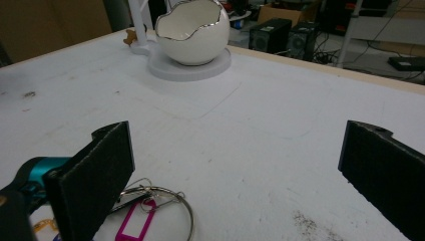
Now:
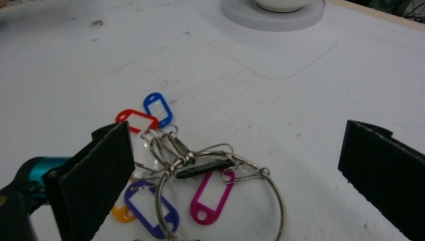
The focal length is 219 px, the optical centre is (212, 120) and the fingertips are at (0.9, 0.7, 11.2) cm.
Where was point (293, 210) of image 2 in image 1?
[204, 221]
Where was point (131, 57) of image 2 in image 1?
[64, 121]
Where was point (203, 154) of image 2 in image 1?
[127, 192]
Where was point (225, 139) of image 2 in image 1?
[148, 176]
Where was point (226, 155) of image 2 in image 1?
[145, 188]
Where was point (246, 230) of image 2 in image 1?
out of view
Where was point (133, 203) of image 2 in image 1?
out of view
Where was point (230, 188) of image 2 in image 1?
[151, 215]
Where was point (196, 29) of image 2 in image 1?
[126, 88]
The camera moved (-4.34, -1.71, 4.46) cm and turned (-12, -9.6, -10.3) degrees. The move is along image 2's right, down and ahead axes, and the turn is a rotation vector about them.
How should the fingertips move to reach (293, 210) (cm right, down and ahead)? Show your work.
Same point in image 1: (204, 221)
Lens distortion: small
Corrected for the turn = (204, 221) rotated by (12, 9.6, 10.3) degrees = (227, 170)
Parallax in x = 227 - 293 = -66 px
Pixels from centre = 227 - 212 = 15 px
Depth = (focal length * move right - pixels from centre * move ahead) / parallax = (219 * (-4.34) - 15 * 4.46) / (-66) = (-950.46 - 66.9) / (-66) = -1017.36 / (-66) = 15.4 cm
Right of the camera = (x - centre x) * depth / focal length = (293 - 212) * 15.4 / 219 = 5.7 cm
Down from the camera = (y - centre y) * depth / focal length = (210 - 120) * 15.4 / 219 = 6.3 cm
From the fingertips = (right, down, depth) - fingertips = (5.7, 6.3, 15.4) - (0.9, 0.7, 11.2) = (4.8, 5.6, 4.2) cm
Between the fingers? no
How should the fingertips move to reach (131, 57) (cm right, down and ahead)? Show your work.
Same point in image 1: (64, 121)
Lens distortion: small, but there's too little parallax to triangulate reliably
Estimated depth ~ 28.3 cm
Right of the camera = (x - centre x) * depth / focal length = (131 - 212) * 28.3 / 219 = -10.5 cm
Down from the camera = (y - centre y) * depth / focal length = (57 - 120) * 28.3 / 219 = -8.1 cm
From the fingertips = (right, down, depth) - fingertips = (-10.5, -8.1, 28.3) - (0.9, 0.7, 11.2) = (-11.4, -8.8, 17.1) cm
Between the fingers? no
